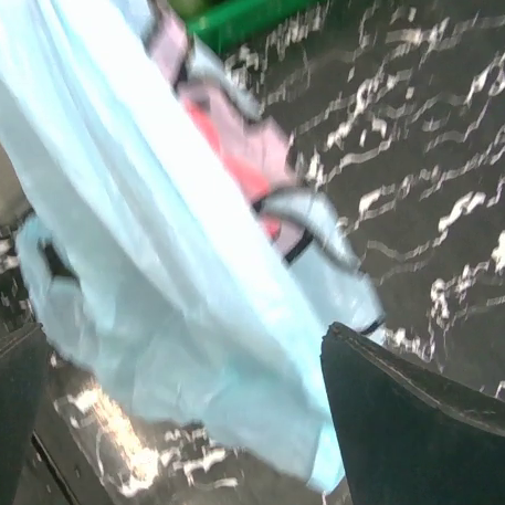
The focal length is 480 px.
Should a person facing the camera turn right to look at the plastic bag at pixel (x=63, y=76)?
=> Yes
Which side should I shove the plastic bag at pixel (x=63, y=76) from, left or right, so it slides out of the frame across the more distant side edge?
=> Left
